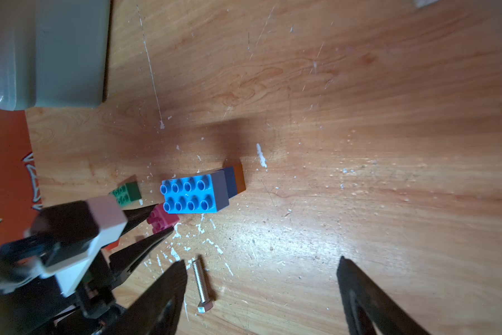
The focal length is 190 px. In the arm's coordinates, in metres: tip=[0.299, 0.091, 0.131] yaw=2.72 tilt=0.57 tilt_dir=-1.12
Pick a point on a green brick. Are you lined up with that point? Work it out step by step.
Green brick: pixel (127, 193)
Spot straight below the gripper: (312, 202)
Error right in the picture ≈ -0.305 m
Error up in the picture ≈ -0.023 m, ignoring height (the point only appears above the landing spot because of the viewpoint)
Picture right, in the arm's axes = (cos(yaw), sin(yaw)) = (cos(2.72), sin(2.72)) = (-0.912, 0.409)
Picture up, in the arm's axes = (-sin(yaw), cos(yaw)) = (-0.409, -0.912)
Move = error right × picture right + error up × picture up = -0.305 × (-0.912, 0.409) + (-0.023) × (-0.409, -0.912) = (0.288, -0.104) m
Goal = tip + move = (0.299, 0.091) + (0.288, -0.104) = (0.587, -0.013) m
Distance to move = √(0.288² + (-0.104)²) = 0.306 m
Lined up (within 0.02 m)? 0.306 ≥ 0.02, so no
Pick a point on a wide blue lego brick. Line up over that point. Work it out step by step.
Wide blue lego brick: pixel (198, 193)
Spot straight below the gripper: (312, 202)
Error right in the picture ≈ -0.085 m
Error up in the picture ≈ 0.018 m
Picture right, in the arm's axes = (cos(yaw), sin(yaw)) = (cos(2.72), sin(2.72)) = (-0.912, 0.409)
Picture up, in the arm's axes = (-sin(yaw), cos(yaw)) = (-0.409, -0.912)
Move = error right × picture right + error up × picture up = -0.085 × (-0.912, 0.409) + 0.018 × (-0.409, -0.912) = (0.070, -0.051) m
Goal = tip + move = (0.299, 0.091) + (0.070, -0.051) = (0.369, 0.040) m
Distance to move = √(0.070² + (-0.051)²) = 0.087 m
Already lined up (within 0.02 m)? 0.087 ≥ 0.02, so no
